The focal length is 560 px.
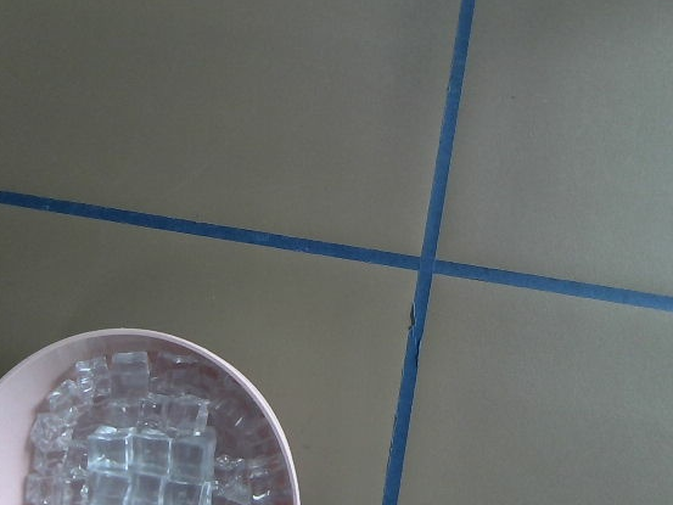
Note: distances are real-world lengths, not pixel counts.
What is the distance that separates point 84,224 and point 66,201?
2.4cm

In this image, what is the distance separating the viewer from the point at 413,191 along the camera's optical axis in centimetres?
41.1

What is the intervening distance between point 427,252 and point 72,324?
0.27m

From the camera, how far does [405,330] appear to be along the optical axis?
1.317ft

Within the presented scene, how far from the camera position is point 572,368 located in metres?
0.39

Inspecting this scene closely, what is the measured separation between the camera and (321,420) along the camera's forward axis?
1.312ft

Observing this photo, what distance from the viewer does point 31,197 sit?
1.426 ft

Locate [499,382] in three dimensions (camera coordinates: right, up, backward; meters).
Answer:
(0.114, -0.091, -0.393)

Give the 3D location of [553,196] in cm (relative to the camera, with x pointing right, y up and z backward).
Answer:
(15.6, 4.0, -40.2)

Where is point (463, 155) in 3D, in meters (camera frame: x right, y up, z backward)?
(0.093, 0.072, -0.410)

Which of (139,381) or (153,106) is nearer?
(139,381)

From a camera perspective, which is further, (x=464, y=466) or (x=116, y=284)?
(x=116, y=284)

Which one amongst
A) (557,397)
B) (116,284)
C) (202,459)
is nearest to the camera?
(202,459)

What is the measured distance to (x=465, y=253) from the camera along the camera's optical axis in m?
0.40

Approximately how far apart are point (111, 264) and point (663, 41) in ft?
1.45

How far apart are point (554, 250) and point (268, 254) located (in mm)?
206

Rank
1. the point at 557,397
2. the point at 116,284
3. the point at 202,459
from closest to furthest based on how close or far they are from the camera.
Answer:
the point at 202,459, the point at 557,397, the point at 116,284

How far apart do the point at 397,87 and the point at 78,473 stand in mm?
341

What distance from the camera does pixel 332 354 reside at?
40.4 cm

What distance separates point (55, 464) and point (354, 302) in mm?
220

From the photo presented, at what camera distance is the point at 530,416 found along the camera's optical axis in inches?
15.32

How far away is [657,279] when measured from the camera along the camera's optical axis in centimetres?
39.1

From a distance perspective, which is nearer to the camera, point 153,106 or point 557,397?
point 557,397
